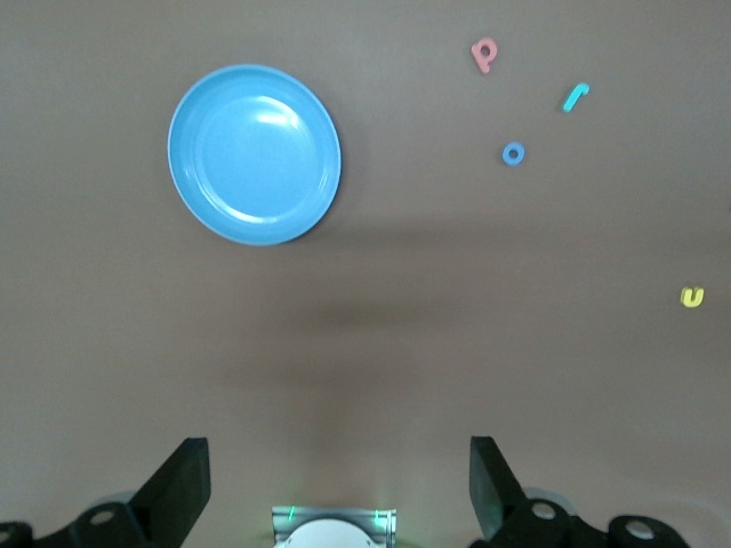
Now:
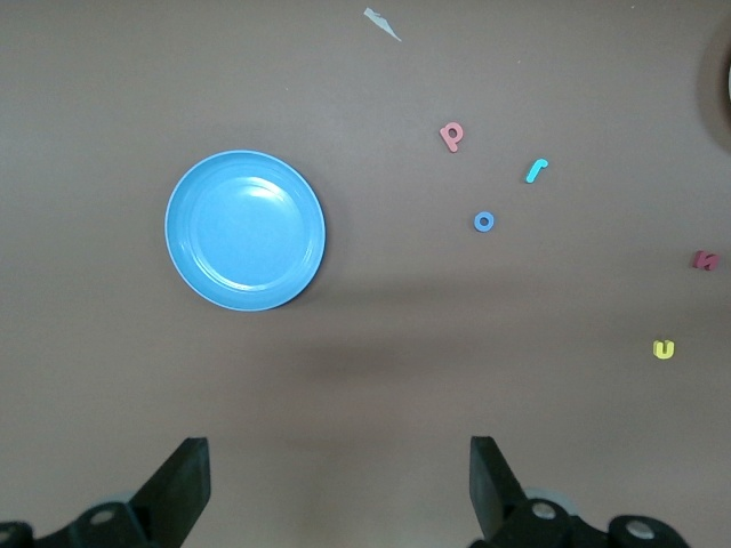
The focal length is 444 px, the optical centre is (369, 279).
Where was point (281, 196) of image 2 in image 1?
[293, 120]
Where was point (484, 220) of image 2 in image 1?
[514, 153]
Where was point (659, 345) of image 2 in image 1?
[688, 292]
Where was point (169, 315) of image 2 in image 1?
[174, 247]
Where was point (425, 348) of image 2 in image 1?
[442, 289]
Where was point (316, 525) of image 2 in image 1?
[325, 460]
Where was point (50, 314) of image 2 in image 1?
[50, 243]
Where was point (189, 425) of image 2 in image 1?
[197, 359]
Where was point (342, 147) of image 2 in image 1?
[361, 65]
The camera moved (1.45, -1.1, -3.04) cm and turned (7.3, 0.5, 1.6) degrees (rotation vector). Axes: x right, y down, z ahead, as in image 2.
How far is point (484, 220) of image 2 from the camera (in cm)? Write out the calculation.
Same point in image 1: (514, 153)
Lens distortion: small
With the camera's turn undone = (514, 153) rotated by (-7.3, -0.5, -1.6) degrees = (503, 209)
Parallax in x = 503 - 484 = 19 px
Pixels from centre = 503 - 369 = 134 px
Depth = (focal length * move right - pixels from centre * move ahead) / parallax = (444 * 1.45 - 134 * (-3.04)) / 19 = (643.8 - (-407.36)) / 19 = 1051.16 / 19 = 55.3 cm
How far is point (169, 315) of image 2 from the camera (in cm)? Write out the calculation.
Same point in image 1: (174, 247)
Lens distortion: small
With the camera's turn undone = (174, 247) rotated by (-7.3, -0.5, -1.6) degrees = (169, 309)
Parallax in y = 309 - 315 = -6 px, too small to triangulate
Depth ≈ 58.7 cm
